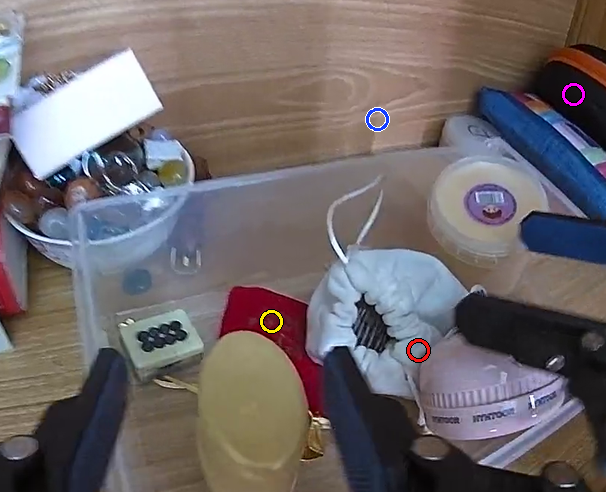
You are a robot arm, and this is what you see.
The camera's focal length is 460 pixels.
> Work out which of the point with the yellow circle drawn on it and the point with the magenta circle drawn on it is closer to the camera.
point with the yellow circle drawn on it
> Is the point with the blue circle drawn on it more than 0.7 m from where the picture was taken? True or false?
False.
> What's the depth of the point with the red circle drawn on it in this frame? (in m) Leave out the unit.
0.193
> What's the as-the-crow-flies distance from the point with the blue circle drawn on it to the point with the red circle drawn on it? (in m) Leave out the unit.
0.233
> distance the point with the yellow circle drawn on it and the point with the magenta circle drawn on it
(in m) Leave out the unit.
0.341
